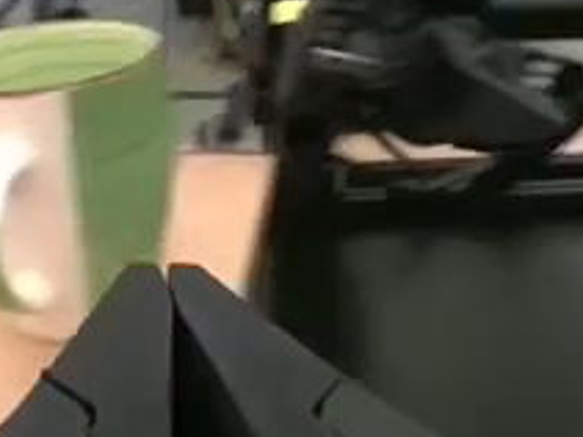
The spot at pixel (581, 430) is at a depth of 52.7 centimeters.
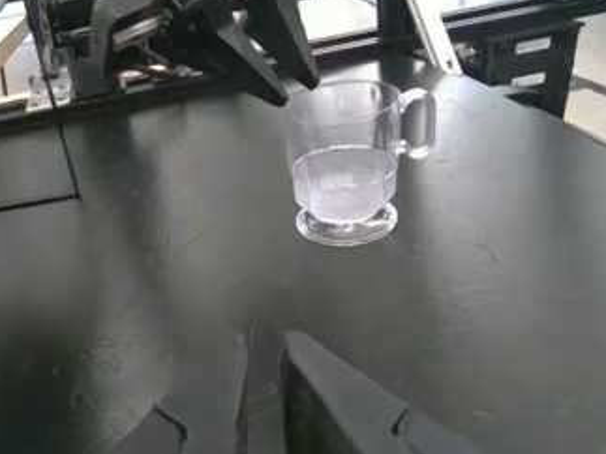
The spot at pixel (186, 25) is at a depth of 36.5 centimeters.
